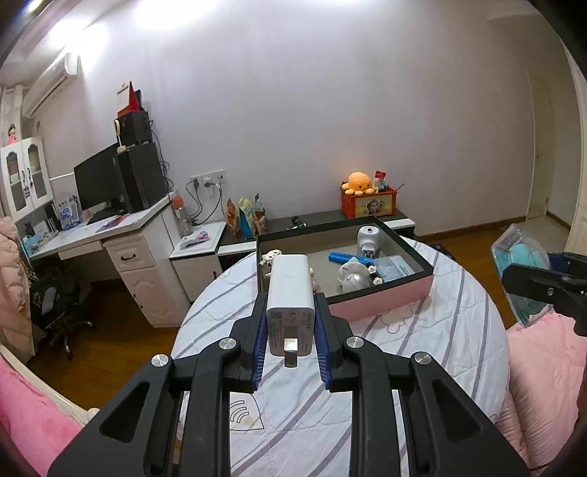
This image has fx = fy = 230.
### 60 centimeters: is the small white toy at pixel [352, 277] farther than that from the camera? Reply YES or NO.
NO.

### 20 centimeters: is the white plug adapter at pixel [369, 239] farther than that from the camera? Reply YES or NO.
YES.

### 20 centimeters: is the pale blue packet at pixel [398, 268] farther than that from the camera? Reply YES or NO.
YES.

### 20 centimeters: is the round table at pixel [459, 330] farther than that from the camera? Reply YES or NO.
YES.

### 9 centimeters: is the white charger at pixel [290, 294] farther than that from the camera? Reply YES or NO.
YES.

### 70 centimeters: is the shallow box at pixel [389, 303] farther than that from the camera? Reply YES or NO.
NO.

